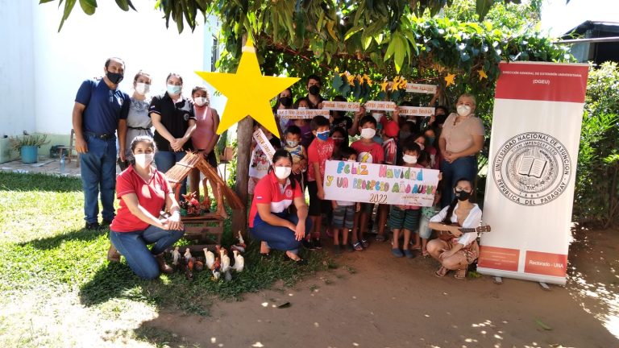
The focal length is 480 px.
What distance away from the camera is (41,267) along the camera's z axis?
14.2 feet

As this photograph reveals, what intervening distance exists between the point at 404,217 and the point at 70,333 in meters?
3.52

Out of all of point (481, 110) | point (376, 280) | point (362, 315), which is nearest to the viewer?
point (362, 315)

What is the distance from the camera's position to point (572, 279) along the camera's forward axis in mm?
5078

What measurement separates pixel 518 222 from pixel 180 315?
11.2ft

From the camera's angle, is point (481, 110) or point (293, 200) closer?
point (293, 200)

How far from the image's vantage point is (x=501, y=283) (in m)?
4.85

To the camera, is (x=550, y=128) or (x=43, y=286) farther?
(x=550, y=128)

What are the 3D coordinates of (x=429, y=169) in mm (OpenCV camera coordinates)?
(1285, -48, 5137)

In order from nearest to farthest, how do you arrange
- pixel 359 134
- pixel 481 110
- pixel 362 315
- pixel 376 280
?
pixel 362 315 < pixel 376 280 < pixel 359 134 < pixel 481 110

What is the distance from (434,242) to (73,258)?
11.7 ft

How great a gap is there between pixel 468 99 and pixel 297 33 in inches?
113

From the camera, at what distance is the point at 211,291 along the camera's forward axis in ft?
13.7

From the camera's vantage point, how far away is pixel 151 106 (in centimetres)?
527

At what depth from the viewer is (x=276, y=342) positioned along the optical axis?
3.47 m

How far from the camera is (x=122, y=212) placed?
4254 millimetres

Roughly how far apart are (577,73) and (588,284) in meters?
2.18

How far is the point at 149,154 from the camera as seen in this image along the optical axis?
4.21 meters

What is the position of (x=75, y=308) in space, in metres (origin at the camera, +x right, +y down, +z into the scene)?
(-1.80, 1.04, 3.68)

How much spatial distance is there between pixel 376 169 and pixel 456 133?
947mm

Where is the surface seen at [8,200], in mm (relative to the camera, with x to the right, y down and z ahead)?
(-3936, 353, 6254)

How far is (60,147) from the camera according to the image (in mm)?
9531
